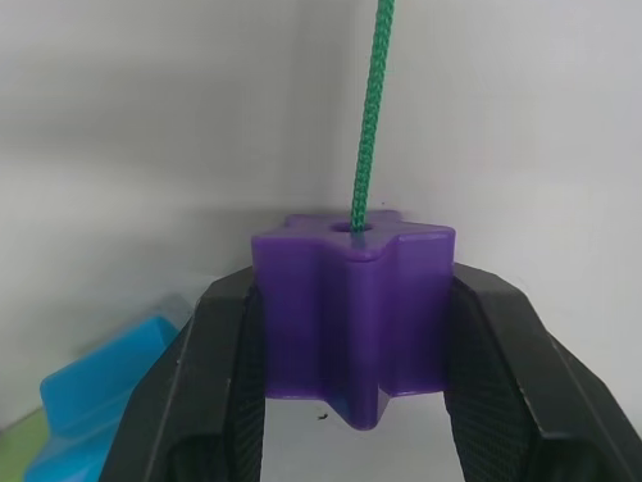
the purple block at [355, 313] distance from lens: 7.6 centimeters
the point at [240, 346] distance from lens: 6.8 centimeters
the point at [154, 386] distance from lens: 6.6 centimeters
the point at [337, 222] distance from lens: 9.4 centimeters
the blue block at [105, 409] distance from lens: 9.2 centimeters
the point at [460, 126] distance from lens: 10.0 centimeters
